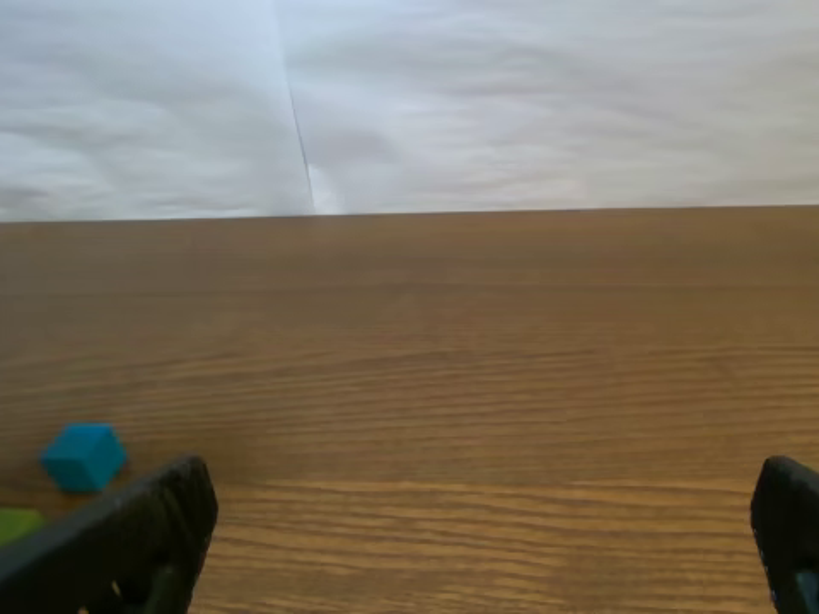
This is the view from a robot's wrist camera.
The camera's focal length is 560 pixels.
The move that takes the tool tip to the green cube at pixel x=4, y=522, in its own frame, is twenty-three centimetres left, fourteen centimetres down and eleven centimetres forward.
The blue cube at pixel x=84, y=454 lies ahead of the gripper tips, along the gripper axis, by sixteen centimetres.
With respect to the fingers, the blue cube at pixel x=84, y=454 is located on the left.
